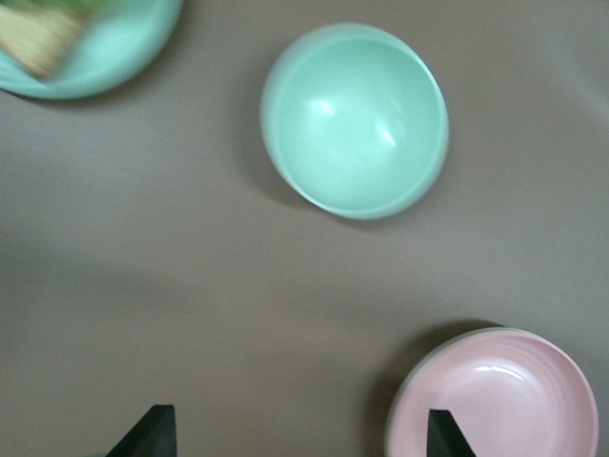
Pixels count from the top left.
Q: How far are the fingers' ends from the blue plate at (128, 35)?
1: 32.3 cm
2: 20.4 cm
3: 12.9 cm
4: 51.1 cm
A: 1
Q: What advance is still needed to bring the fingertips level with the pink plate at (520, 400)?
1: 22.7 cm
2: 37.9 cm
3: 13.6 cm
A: 1
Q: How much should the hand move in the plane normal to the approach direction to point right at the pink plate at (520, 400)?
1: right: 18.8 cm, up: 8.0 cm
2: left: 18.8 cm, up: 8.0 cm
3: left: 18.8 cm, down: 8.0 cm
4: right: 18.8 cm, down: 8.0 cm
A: 4
